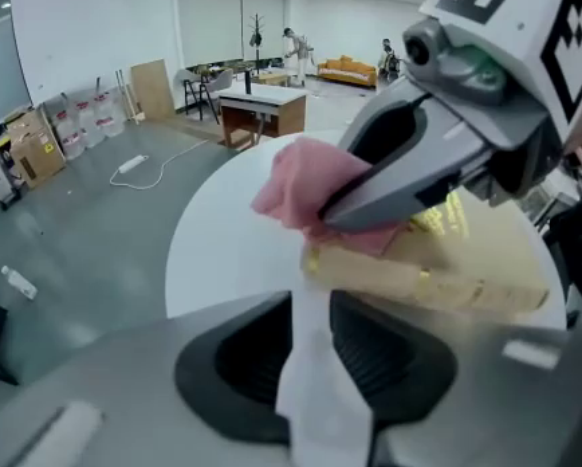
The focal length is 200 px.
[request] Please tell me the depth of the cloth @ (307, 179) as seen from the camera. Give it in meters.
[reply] 0.124
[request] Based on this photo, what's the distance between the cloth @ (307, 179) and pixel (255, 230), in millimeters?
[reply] 110
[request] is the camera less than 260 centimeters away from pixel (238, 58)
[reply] nope
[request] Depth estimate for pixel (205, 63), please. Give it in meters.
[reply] 3.010
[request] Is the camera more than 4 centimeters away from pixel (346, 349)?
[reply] yep
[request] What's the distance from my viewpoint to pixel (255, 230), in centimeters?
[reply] 21.8
